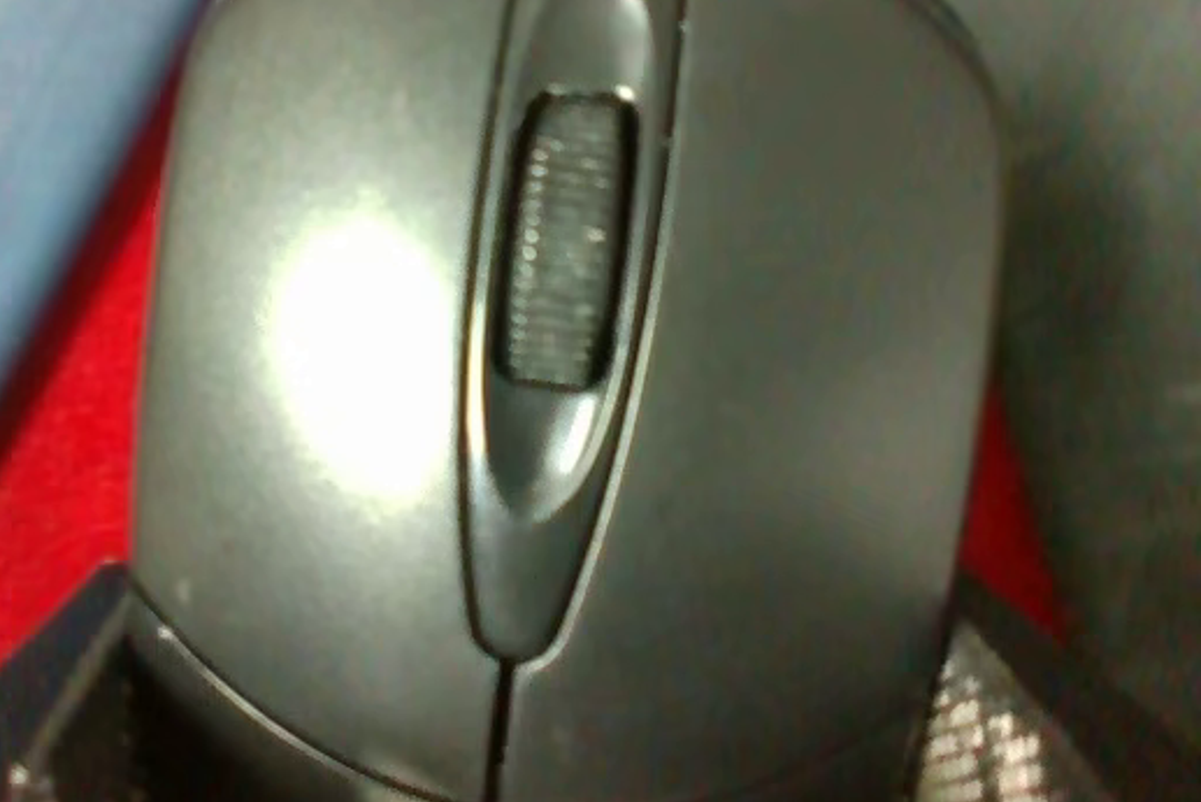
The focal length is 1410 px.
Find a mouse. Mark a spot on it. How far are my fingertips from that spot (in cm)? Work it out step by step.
Where the fingertips would meet: pixel (491, 654), depth ~ 12.0 cm
Mouse: pixel (584, 217), depth ~ 9.4 cm
Ahead = object depth - fingertip depth = 9.4 - 12.0 = -2.6 cm
Right of the fingertips ~ 0.6 cm
Down from the fingertips ~ -3.5 cm
Straight-line distance = sqrt(ahead**2 + right**2 + down**2) = sqrt((-2.6)**2 + 0.6**2 + (-3.5)**2) = 4.4 cm
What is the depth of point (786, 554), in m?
0.097
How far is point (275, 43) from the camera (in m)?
0.100
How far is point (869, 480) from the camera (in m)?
0.098
